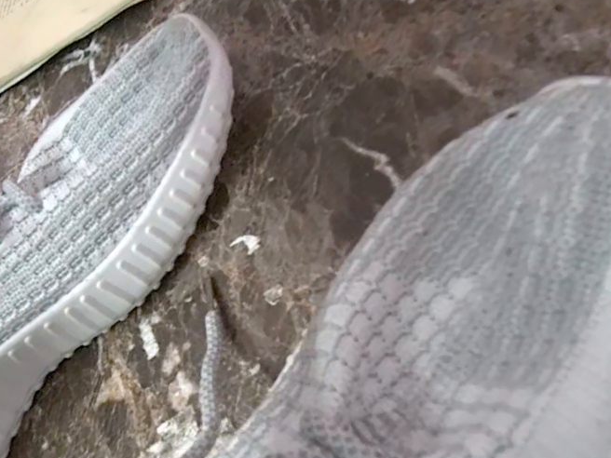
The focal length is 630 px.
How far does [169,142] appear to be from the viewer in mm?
228

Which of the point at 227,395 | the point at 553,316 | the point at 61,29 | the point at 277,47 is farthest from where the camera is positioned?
the point at 61,29

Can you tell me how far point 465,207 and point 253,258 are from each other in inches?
3.70

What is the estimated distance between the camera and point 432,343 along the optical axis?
13.6cm

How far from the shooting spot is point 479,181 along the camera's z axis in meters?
0.150

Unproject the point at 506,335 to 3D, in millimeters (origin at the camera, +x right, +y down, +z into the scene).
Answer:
(39, 21, 132)

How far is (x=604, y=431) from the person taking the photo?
11.7 cm

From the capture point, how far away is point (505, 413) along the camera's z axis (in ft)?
0.404

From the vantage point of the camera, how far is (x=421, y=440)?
0.409 ft

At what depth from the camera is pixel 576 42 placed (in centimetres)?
20.4

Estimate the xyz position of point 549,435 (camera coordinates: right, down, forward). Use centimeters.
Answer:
(4.3, 3.6, 11.9)

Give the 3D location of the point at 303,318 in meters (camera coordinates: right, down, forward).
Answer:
(-0.002, 0.028, 0.202)

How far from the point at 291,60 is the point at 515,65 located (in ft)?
0.289

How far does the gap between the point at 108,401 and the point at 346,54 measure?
0.496ft

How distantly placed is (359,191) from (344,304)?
0.077m

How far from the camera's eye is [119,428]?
0.217 metres

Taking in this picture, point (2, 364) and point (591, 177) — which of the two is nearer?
point (591, 177)

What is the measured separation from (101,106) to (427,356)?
177 millimetres

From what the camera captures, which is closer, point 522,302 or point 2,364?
point 522,302

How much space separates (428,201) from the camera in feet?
0.504

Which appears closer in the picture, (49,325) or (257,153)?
(49,325)

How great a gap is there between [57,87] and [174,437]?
0.225 metres

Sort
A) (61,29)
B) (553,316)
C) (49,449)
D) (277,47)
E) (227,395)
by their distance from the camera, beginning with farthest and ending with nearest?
(61,29) > (277,47) > (49,449) > (227,395) > (553,316)
